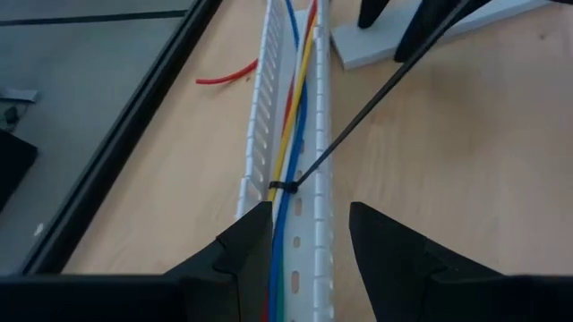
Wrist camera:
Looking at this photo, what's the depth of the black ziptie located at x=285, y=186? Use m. It's 0.214 m away.
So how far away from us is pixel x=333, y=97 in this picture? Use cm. It's about 25.0 cm away.
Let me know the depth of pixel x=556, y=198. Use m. I'd estimate 0.171 m.
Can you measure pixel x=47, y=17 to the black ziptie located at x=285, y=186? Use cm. Approximately 325.3 cm.
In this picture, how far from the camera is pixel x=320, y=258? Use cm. Its depth is about 15.9 cm.
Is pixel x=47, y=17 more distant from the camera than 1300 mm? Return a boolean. true
